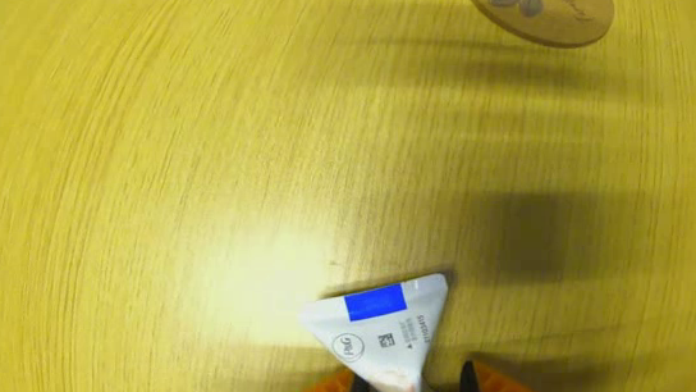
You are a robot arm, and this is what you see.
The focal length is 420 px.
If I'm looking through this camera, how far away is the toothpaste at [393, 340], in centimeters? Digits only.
12.9
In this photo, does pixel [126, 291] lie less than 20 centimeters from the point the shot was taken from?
Yes.
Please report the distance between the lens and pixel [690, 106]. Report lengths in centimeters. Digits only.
16.2
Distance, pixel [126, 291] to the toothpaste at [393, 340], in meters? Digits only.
0.115
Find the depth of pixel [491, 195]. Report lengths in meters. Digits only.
0.157
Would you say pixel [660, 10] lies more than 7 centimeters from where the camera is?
Yes.
